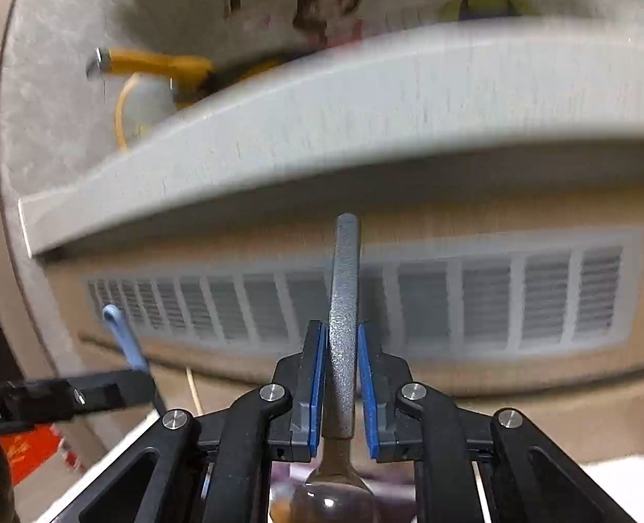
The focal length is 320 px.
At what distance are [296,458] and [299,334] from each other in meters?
0.159

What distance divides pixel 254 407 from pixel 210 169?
0.501 feet

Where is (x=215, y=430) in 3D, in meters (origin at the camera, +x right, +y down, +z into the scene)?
(-0.028, 0.044, 0.072)

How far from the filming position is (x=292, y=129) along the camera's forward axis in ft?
0.511

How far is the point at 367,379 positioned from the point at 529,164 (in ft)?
0.451

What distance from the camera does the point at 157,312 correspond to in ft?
0.967

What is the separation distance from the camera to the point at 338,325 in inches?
4.76

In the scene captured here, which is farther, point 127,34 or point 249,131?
point 127,34

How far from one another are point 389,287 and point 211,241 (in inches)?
5.40

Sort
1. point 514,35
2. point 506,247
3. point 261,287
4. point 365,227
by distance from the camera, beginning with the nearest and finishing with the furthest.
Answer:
point 514,35, point 506,247, point 365,227, point 261,287

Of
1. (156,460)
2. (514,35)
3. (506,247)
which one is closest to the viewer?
(156,460)

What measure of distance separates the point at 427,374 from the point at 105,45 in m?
0.916

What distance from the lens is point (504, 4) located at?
0.460 meters

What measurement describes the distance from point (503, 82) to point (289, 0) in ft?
2.761

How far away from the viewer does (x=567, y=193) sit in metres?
0.132

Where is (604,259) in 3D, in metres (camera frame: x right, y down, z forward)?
(0.164, 0.001, 0.131)

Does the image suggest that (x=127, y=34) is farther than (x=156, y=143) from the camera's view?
Yes

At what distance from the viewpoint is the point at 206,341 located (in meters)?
0.274

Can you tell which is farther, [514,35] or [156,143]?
[156,143]

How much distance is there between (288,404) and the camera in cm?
7.9

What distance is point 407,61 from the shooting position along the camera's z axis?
4.85 inches

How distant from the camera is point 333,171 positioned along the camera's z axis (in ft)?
0.594

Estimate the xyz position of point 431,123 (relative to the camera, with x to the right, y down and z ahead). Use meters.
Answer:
(0.049, -0.063, 0.129)
